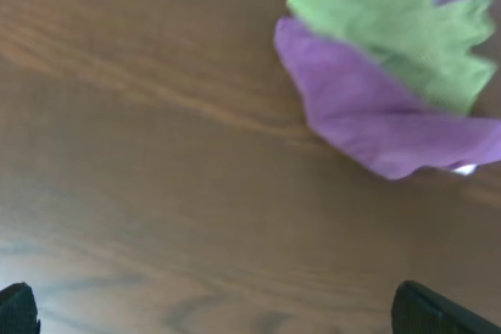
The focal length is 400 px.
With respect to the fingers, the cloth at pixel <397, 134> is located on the right.
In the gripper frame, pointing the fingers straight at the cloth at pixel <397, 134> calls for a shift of 193 mm to the right and 66 mm down.
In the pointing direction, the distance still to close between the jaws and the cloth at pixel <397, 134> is 313 mm.
